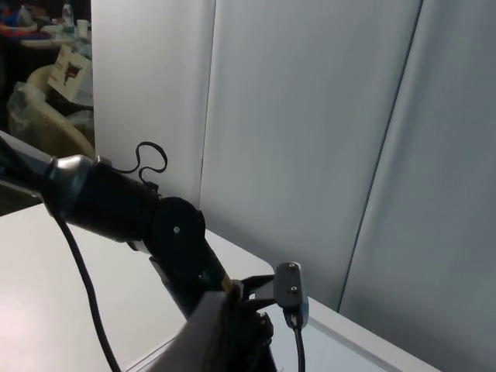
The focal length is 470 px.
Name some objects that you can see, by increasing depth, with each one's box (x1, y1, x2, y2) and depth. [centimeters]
clear plastic bag: [17, 5, 33, 27], 259.4 cm
clear plastic bottle: [62, 0, 74, 34], 271.6 cm
white cup: [77, 19, 89, 39], 272.0 cm

